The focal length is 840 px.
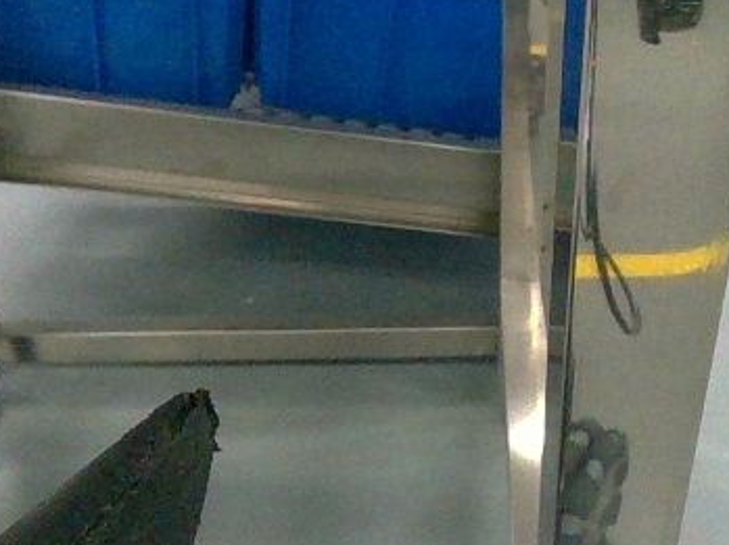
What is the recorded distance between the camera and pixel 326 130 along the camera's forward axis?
0.859m

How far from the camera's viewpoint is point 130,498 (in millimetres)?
87

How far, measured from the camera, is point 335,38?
0.862m

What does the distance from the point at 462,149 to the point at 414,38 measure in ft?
0.408

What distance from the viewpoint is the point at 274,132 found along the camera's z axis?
0.858 m

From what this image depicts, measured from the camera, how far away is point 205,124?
86.0 centimetres

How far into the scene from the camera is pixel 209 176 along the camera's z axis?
89.8 cm

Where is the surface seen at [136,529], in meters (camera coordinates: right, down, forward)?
(-0.022, 0.026, 0.089)

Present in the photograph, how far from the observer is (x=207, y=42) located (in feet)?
2.846

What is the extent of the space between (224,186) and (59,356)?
0.930 feet

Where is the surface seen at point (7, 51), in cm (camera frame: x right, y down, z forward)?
(-36.1, -22.7, 89.8)

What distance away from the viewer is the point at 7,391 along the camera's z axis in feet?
3.324

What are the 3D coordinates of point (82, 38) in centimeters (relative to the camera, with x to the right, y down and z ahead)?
(-28.2, -23.7, 87.8)

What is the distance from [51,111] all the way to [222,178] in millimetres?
175

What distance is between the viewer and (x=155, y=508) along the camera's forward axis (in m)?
0.092
